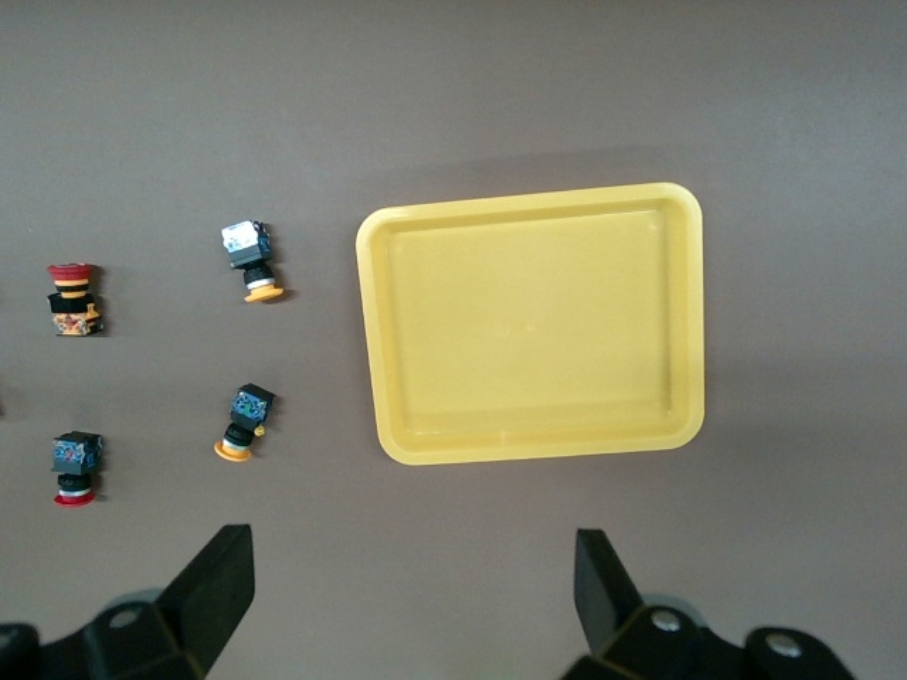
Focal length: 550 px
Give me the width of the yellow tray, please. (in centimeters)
33.1
